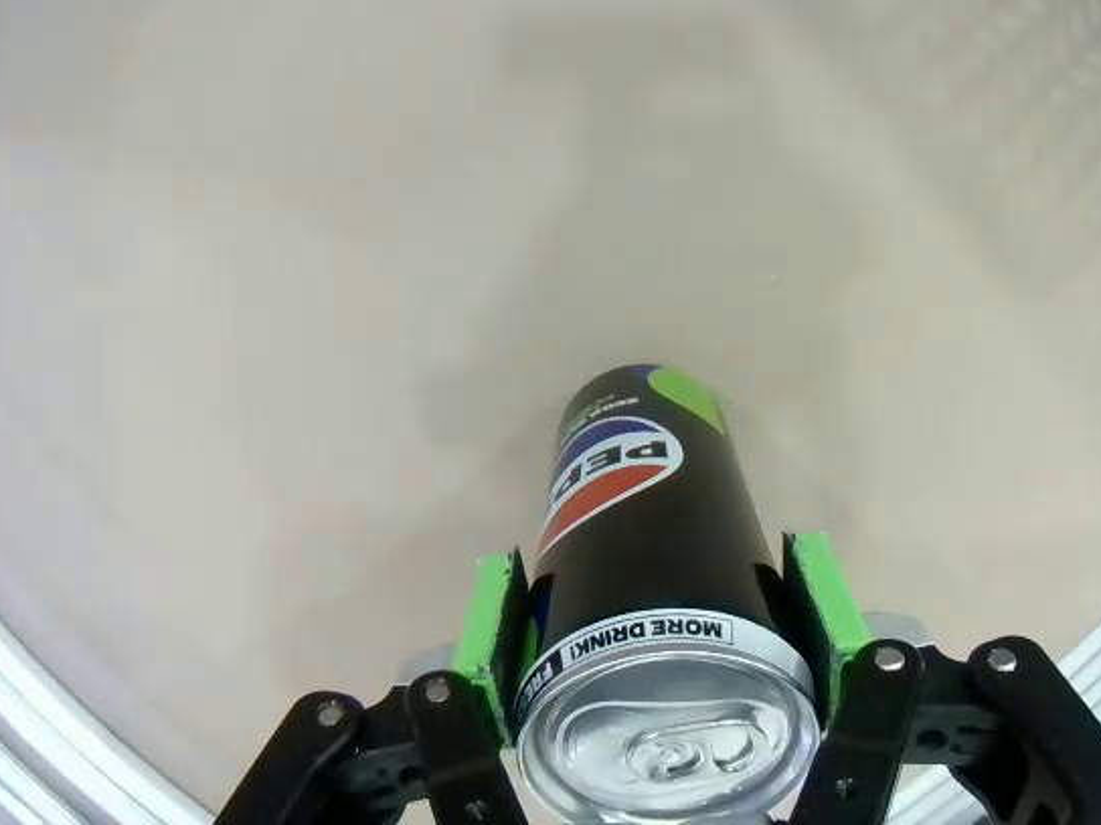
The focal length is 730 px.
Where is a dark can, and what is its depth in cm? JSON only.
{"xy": [662, 708], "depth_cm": 10.5}
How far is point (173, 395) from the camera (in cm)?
24.0
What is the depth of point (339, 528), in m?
0.26
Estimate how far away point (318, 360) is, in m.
0.24
